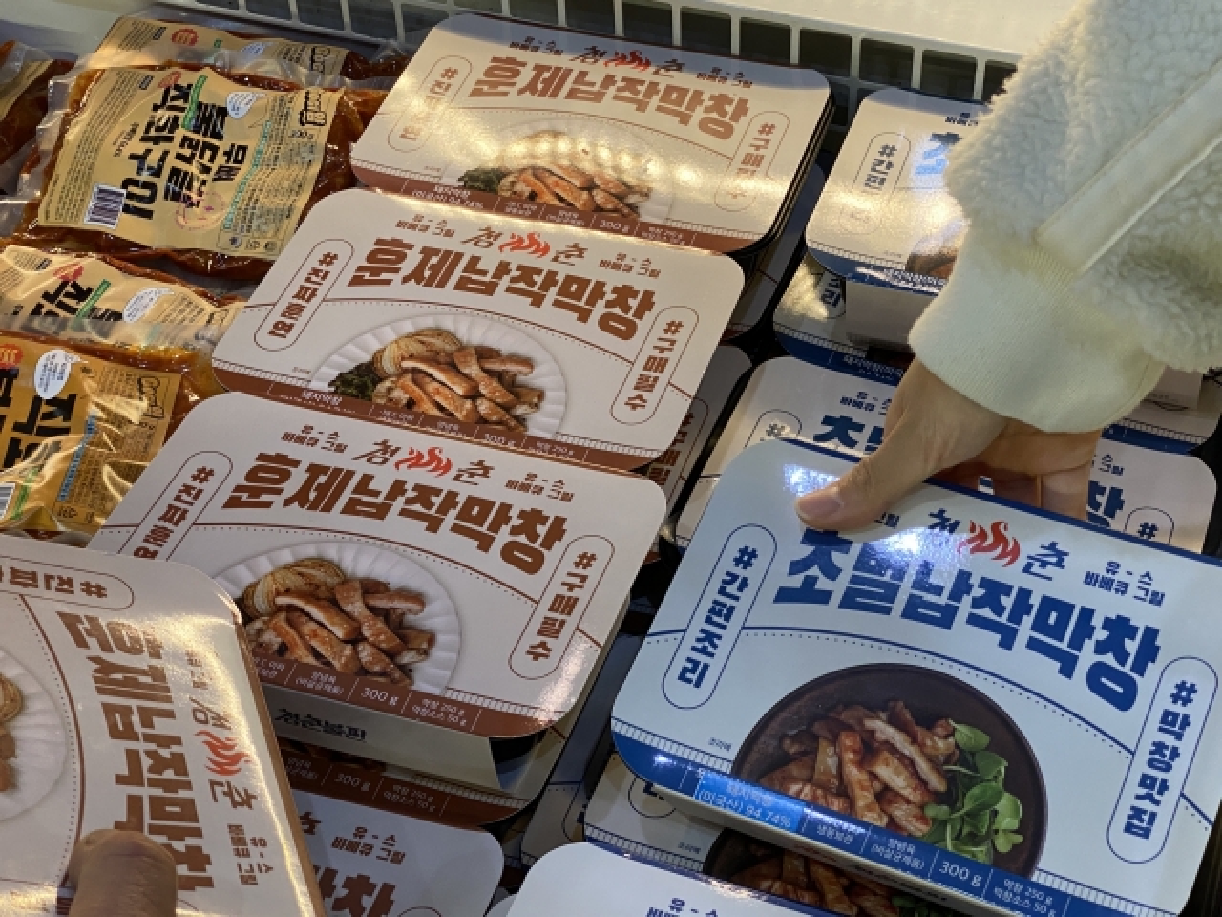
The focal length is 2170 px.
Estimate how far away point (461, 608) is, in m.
0.81
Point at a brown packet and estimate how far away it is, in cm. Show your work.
Position in the image: (188, 165)
Opposite edges: (23, 188), (359, 134)
Size in the image = sqrt((359 - 23)**2 + (188 - 134)**2) = 340 px
Actual size ~ 15.7 cm
Distance from the camera = focal length * actual size / size in the image = 2170 * 15.7 / 340 = 100.2 cm
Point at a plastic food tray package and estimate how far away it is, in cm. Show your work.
Position in the image: (398, 577)
Opposite edges: (138, 482), (600, 654)
Size in the image = sqrt((600 - 138)**2 + (654 - 482)**2) = 493 px
Actual size ~ 18.7 cm
Distance from the camera = focal length * actual size / size in the image = 2170 * 18.7 / 493 = 82.3 cm
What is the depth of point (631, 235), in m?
0.94
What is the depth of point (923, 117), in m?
0.97
